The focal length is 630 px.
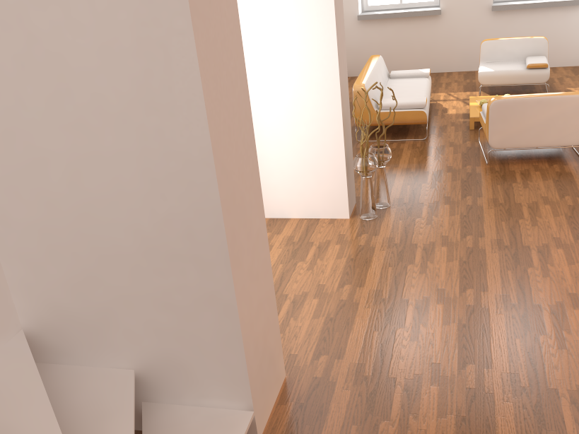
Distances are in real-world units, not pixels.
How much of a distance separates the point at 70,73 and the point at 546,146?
4.78 m

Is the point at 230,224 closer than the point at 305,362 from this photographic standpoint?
Yes

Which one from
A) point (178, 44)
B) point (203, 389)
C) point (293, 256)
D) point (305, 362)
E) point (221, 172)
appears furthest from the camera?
point (293, 256)

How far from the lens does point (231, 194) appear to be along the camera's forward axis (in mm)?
2596

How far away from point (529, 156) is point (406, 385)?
377 cm

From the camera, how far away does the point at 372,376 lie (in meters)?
3.32

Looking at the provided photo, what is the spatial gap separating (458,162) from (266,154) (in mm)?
2163

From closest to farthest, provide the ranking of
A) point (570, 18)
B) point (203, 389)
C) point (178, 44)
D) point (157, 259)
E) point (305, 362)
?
1. point (178, 44)
2. point (157, 259)
3. point (203, 389)
4. point (305, 362)
5. point (570, 18)

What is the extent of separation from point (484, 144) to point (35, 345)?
5.11 meters

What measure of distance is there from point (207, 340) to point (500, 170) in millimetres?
4051

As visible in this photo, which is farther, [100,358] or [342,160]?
[342,160]

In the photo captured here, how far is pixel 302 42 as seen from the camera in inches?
187

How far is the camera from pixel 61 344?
3.02 metres

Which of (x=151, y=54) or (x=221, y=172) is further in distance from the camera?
(x=221, y=172)

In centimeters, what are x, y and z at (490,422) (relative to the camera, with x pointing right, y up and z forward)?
(95, -97, 291)

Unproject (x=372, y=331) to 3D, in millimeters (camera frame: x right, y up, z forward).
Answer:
(495, -682, 3698)

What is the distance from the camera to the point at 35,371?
270 centimetres

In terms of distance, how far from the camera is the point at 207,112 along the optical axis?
2350mm

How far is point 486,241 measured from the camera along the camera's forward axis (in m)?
4.61

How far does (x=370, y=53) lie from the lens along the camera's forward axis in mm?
10501

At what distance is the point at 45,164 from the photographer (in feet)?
8.58

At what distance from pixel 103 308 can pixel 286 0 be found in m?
2.82

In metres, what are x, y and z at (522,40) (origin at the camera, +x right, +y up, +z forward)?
(3.26, 2.47, 8.71)
